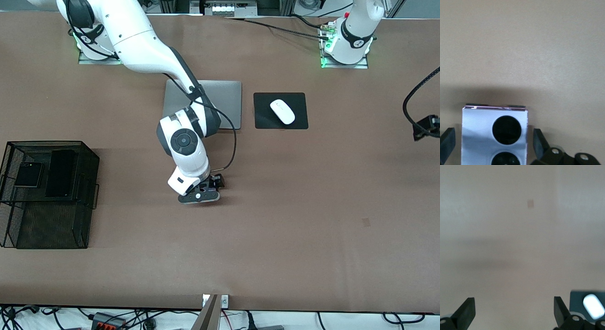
* **the lavender-white flip phone @ (493, 138) depth (mm):** 142
